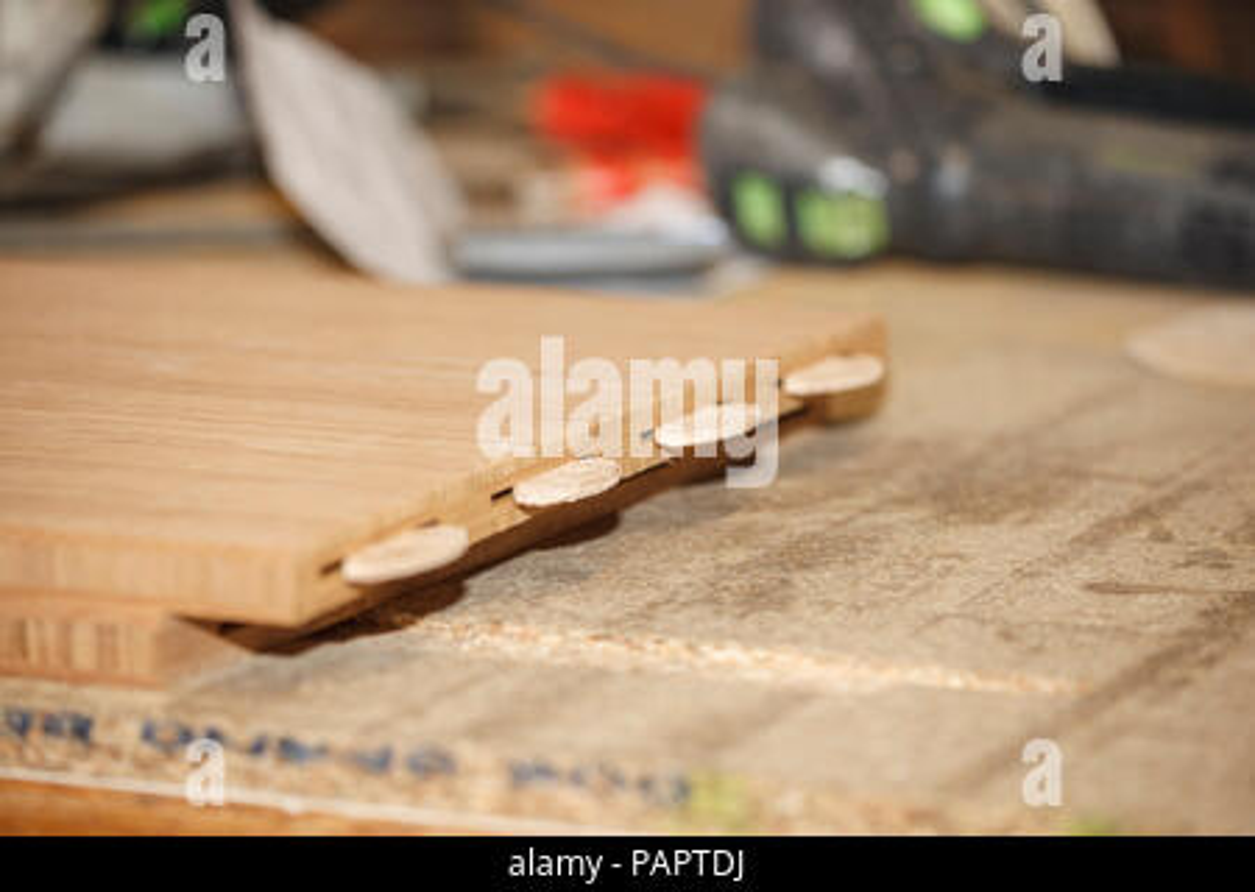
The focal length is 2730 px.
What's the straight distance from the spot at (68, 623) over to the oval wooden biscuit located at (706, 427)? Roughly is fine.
Somewhere around 24 centimeters.
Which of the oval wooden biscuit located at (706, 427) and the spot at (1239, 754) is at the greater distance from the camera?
The oval wooden biscuit located at (706, 427) is the farther one.
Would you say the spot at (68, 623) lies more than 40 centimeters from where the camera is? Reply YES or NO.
YES.
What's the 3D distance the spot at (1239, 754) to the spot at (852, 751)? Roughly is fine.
Roughly 12 centimeters.
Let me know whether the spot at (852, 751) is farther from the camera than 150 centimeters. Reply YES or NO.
NO.
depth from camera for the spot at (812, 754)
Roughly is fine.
I'd estimate 86 centimeters.
